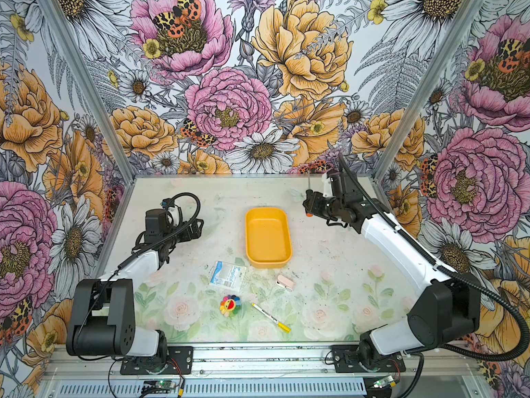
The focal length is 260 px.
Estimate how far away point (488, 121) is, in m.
0.712
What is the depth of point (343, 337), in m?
0.799
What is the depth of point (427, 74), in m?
0.903
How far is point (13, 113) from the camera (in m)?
0.636
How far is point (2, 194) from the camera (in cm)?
61.3
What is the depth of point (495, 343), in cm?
70.3
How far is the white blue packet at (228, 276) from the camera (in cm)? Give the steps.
Endpoints: (224, 288), (231, 263)
Physical span ≈ 8.7 cm
Span in the image = √((231 − 224)² + (288 − 263)²) = 26 px
Depth = focal length × physical span ÷ span in the image = 260 × 8.7 ÷ 26 = 87.0 cm
